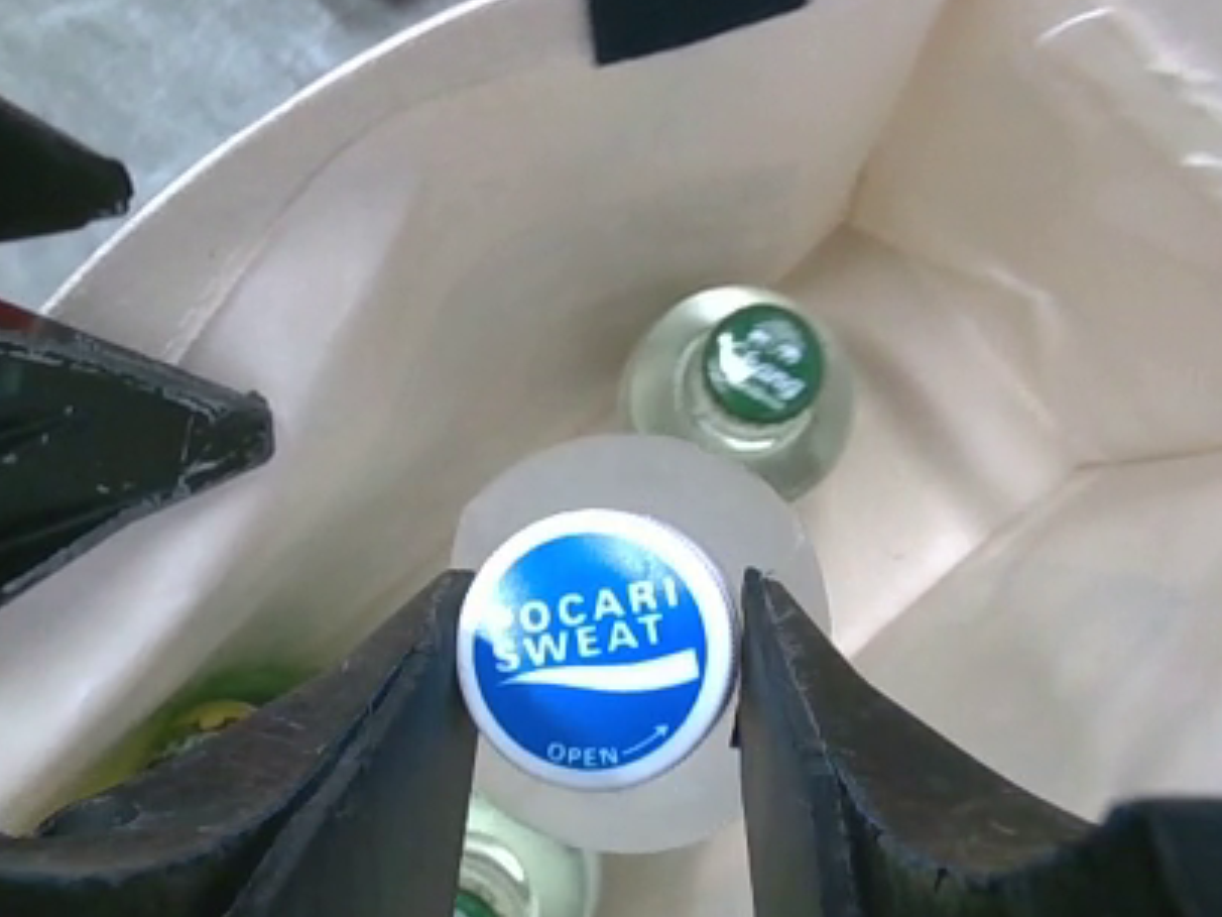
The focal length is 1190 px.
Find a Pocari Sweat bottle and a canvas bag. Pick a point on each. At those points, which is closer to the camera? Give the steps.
Pocari Sweat bottle: pixel (609, 549), depth ~ 12.5 cm
Canvas bag: pixel (1214, 331), depth ~ 26.6 cm
Depths: 12.5 < 26.6
Closer to the camera: Pocari Sweat bottle
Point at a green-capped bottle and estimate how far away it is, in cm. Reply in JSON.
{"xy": [736, 370], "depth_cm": 26.3}
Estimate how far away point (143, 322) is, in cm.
19.0
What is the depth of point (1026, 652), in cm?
32.6
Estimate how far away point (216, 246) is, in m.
0.192
